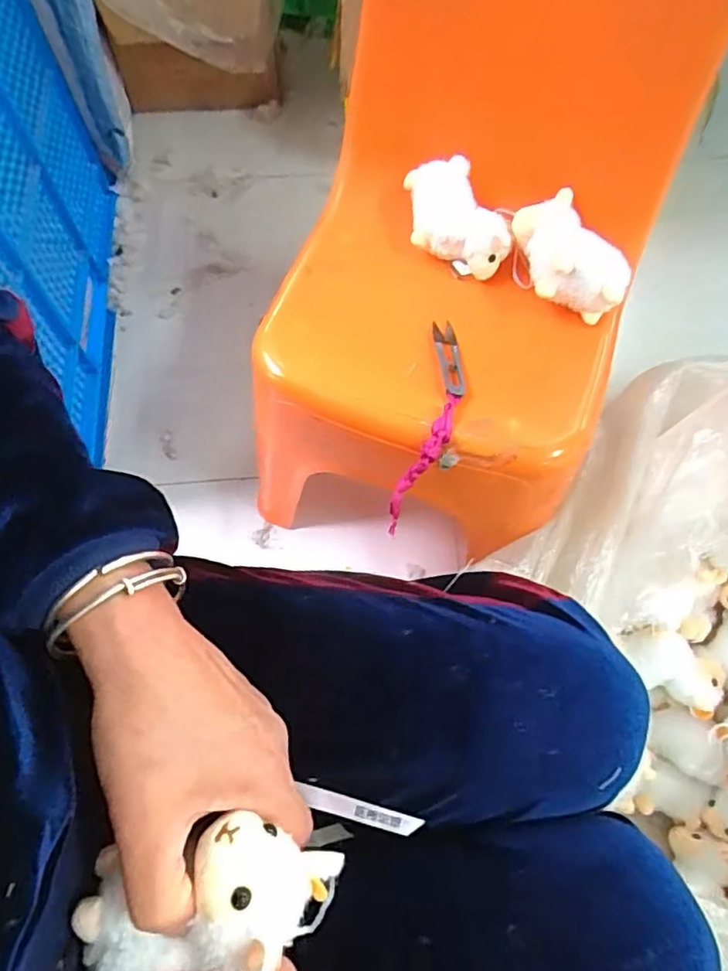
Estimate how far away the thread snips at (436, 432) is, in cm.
54.3
